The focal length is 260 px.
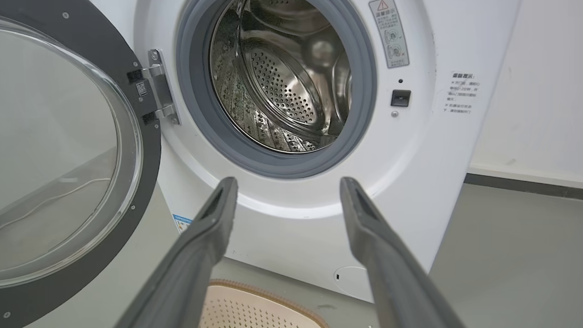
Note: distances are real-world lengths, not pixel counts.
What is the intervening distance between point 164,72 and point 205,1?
15.5 centimetres

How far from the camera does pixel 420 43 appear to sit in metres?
0.312

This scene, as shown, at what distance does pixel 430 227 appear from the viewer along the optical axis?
0.416 metres

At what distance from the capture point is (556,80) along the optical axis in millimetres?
725

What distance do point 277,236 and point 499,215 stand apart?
0.723 metres

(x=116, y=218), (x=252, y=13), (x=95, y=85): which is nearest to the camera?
(x=95, y=85)

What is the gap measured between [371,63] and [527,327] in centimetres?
65.0

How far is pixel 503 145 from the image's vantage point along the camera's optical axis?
2.820 ft

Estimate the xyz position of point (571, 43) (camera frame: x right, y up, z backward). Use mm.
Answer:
(729, 316, -672)

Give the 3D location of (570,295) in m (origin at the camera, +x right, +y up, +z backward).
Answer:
(0.648, -0.305, -0.584)

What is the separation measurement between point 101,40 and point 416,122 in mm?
472

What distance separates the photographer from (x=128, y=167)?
0.468 metres

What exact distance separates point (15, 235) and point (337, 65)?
752mm

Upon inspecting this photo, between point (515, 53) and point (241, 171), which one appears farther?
point (515, 53)

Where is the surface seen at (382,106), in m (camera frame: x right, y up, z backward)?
(0.124, 0.079, -0.368)

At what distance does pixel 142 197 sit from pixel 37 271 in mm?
189

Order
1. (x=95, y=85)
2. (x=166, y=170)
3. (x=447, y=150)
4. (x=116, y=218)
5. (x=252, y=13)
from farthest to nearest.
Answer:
(x=252, y=13) > (x=166, y=170) > (x=116, y=218) > (x=95, y=85) > (x=447, y=150)

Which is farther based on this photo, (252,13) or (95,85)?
(252,13)

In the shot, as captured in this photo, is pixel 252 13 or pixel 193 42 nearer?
pixel 193 42

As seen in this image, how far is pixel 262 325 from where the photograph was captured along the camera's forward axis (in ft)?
1.690

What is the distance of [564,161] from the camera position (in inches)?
32.07

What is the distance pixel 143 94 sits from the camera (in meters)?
0.455

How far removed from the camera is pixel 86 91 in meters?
0.399
